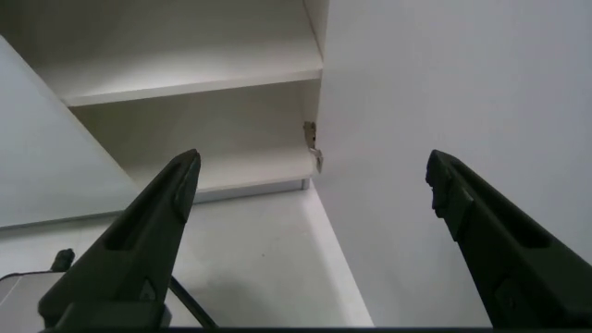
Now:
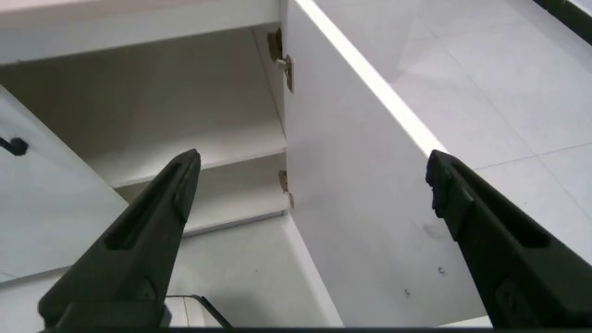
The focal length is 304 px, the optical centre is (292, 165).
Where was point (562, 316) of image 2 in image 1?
on the gripper
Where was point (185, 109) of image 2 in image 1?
[187, 18]
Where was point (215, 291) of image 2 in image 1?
[209, 276]
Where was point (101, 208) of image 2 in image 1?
[53, 133]
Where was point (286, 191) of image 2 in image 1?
[312, 147]
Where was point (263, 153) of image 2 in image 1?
[289, 75]
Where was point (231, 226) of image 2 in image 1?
[238, 197]
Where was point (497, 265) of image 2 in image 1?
on the gripper
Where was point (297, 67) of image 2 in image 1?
out of view
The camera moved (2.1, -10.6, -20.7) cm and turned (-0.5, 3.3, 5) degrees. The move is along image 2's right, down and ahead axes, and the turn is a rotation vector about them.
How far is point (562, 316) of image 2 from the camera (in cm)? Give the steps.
Same point in image 1: it moves with the camera, so can't triangulate
Depth ≈ 6.0 cm
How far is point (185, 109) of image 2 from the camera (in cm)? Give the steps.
Same point in image 1: (187, 18)
Lens distortion: small
Without the rotation = (187, 18) rotated by (0.5, -3.3, -5) degrees = (153, 22)
Parallax in y = 22 − 109 = -87 px
Pixels from centre = 22 − 165 = -143 px
Depth = (focal length × move down − pixels from centre × move ahead) ÷ parallax = (304 × (-10.6) − (-143) × (-20.7)) ÷ (-87) = (-3222.4 − 2960.1) ÷ (-87) = -6182.5 ÷ (-87) = 71.1 cm
